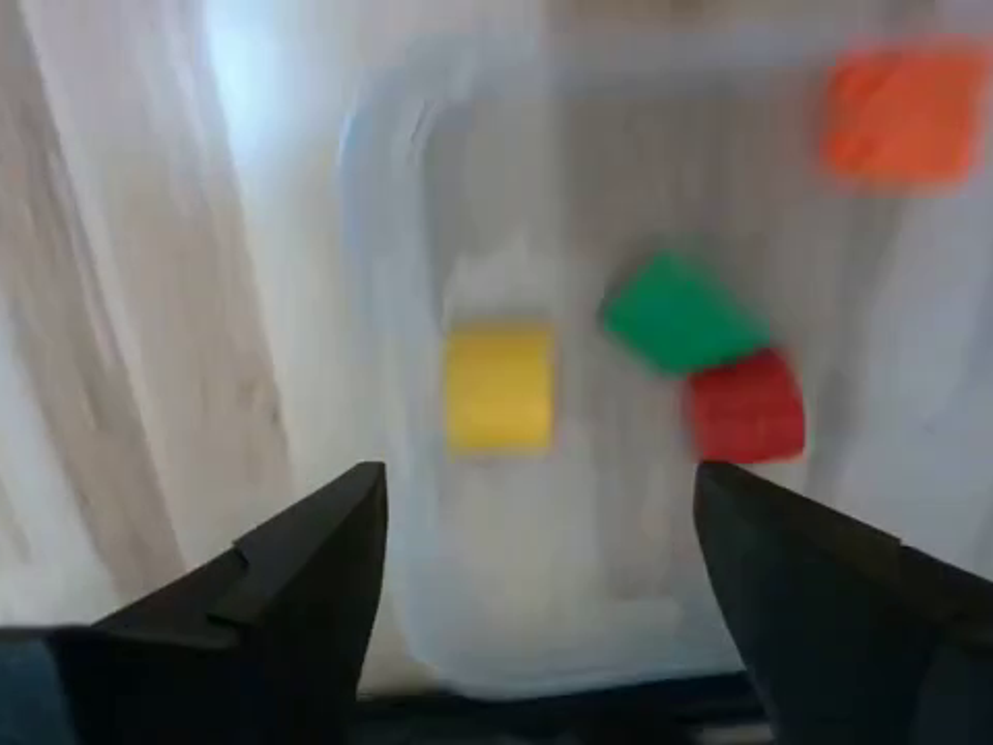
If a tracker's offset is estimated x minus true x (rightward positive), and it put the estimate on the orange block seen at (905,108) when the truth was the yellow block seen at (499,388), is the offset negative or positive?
positive
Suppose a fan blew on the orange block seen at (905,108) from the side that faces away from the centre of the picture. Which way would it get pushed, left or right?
left
